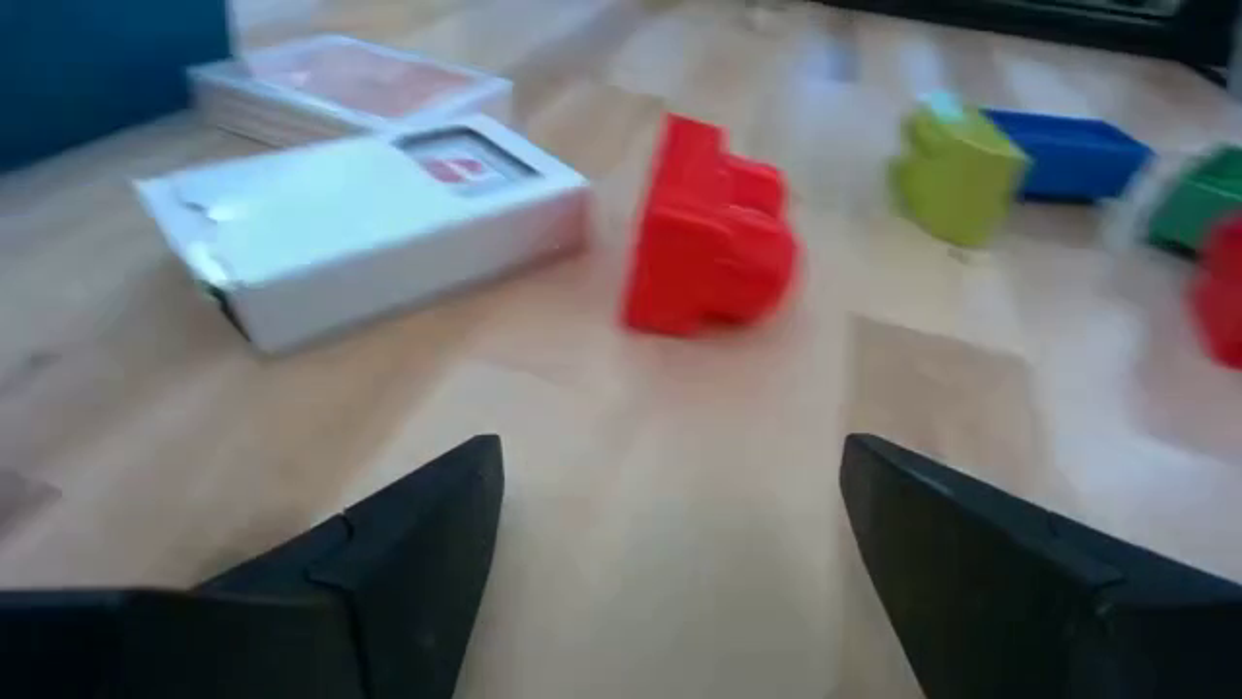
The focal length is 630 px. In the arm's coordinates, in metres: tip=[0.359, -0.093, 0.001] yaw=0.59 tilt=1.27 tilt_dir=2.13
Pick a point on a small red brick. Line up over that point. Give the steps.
Small red brick: pixel (709, 232)
Going straight down, the gripper lands at: (672, 511)
Error right in the picture ≈ 0.006 m
Error up in the picture ≈ 0.051 m
Picture right, in the arm's axes = (cos(yaw), sin(yaw)) = (cos(0.59), sin(0.59)) = (0.831, 0.556)
Picture up, in the arm's axes = (-sin(yaw), cos(yaw)) = (-0.556, 0.831)
Move = error right × picture right + error up × picture up = 0.006 × (0.831, 0.556) + 0.051 × (-0.556, 0.831) = (-0.023, 0.046) m
New position = tip + move = (0.359, -0.093) + (-0.023, 0.046) = (0.336, -0.047) m
Distance to move = √((-0.023)² + 0.046²) = 0.051 m
Lined up already (within 0.02 m)? 0.051 ≥ 0.02, so no
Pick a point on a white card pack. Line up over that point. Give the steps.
White card pack: pixel (371, 216)
Going straight down, the gripper lands at: (672, 511)
Error right in the picture ≈ -0.072 m
Error up in the picture ≈ 0.064 m
Picture right, in the arm's axes = (cos(yaw), sin(yaw)) = (cos(0.59), sin(0.59)) = (0.831, 0.556)
Picture up, in the arm's axes = (-sin(yaw), cos(yaw)) = (-0.556, 0.831)
Move = error right × picture right + error up × picture up = -0.072 × (0.831, 0.556) + 0.064 × (-0.556, 0.831) = (-0.095, 0.013) m
New position = tip + move = (0.359, -0.093) + (-0.095, 0.013) = (0.264, -0.080) m
Distance to move = √((-0.095)² + 0.013²) = 0.096 m
Lined up already (within 0.02 m)? 0.096 ≥ 0.02, so no
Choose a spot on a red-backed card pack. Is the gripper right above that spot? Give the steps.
Red-backed card pack: pixel (352, 88)
Going straight down, the gripper lands at: (672, 511)
Error right in the picture ≈ -0.106 m
Error up in the picture ≈ 0.152 m
Picture right, in the arm's axes = (cos(yaw), sin(yaw)) = (cos(0.59), sin(0.59)) = (0.831, 0.556)
Picture up, in the arm's axes = (-sin(yaw), cos(yaw)) = (-0.556, 0.831)
Move = error right × picture right + error up × picture up = -0.106 × (0.831, 0.556) + 0.152 × (-0.556, 0.831) = (-0.173, 0.067) m
New position = tip + move = (0.359, -0.093) + (-0.173, 0.067) = (0.186, -0.026) m
Distance to move = √((-0.173)² + 0.067²) = 0.186 m
Lined up (within 0.02 m)? 0.186 ≥ 0.02, so no
